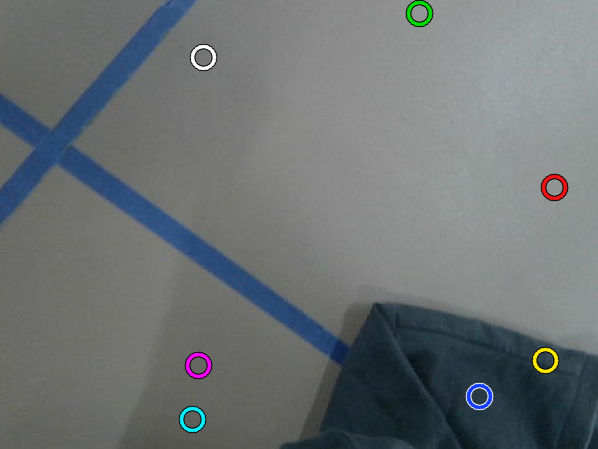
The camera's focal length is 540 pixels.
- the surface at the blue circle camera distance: 28.2 cm
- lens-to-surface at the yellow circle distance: 29.3 cm
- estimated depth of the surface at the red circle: 30.5 cm
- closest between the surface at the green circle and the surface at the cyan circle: The surface at the cyan circle
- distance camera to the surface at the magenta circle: 24.5 cm
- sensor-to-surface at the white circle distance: 24.7 cm
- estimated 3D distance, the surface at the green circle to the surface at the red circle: 12.6 cm
